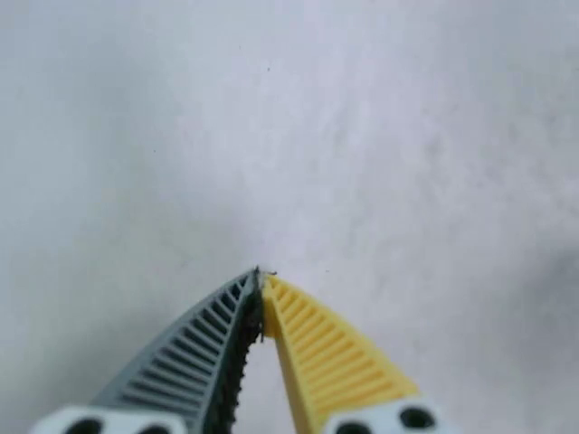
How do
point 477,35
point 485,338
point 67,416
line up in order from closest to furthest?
point 67,416 < point 485,338 < point 477,35

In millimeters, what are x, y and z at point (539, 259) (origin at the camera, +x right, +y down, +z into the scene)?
(102, 18, 169)

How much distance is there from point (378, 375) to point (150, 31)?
19.5cm

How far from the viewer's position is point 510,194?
6.93 inches

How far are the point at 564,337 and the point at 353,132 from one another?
0.120 meters

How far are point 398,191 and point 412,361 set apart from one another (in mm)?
71

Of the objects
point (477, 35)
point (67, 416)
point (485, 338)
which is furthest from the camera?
point (477, 35)

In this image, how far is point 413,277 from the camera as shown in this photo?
17.0cm

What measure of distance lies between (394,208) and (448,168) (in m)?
0.030

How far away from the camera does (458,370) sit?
0.161 m

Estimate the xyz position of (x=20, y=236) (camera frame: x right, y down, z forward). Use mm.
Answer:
(-122, 9, 185)

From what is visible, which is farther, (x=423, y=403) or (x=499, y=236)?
(x=499, y=236)

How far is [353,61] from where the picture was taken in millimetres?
195

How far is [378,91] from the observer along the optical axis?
0.191m

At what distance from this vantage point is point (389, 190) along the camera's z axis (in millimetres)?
180

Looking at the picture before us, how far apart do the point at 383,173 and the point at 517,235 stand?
0.061m

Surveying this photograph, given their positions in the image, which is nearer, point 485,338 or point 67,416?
point 67,416

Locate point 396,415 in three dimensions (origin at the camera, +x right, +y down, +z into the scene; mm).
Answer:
(19, 36, 75)

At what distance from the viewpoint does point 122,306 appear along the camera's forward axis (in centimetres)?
17.5

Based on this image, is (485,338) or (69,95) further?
(69,95)

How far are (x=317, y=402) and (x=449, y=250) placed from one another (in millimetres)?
111

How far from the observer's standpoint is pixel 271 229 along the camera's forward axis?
0.179 m

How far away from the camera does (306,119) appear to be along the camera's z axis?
7.47 inches
